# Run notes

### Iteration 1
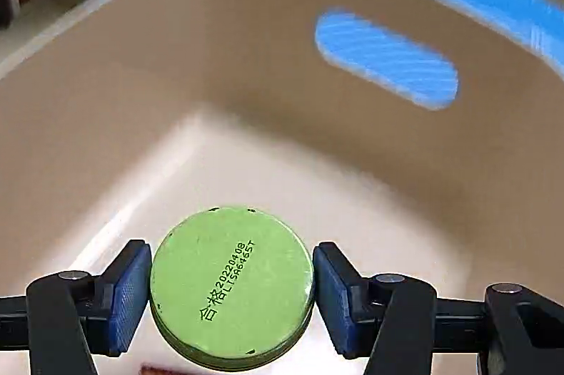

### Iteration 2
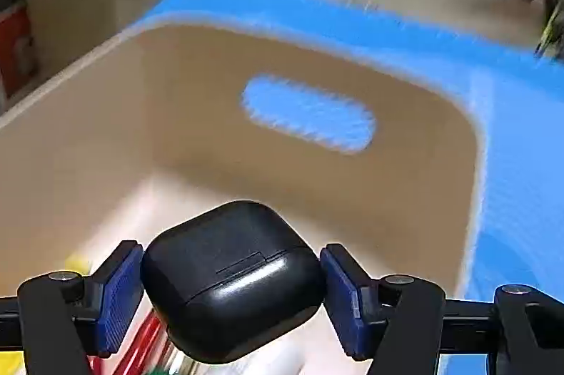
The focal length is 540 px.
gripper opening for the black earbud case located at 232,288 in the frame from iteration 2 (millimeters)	40
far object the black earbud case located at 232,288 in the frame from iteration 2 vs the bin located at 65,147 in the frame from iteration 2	bin
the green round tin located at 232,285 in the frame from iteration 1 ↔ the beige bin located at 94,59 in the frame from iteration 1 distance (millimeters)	131
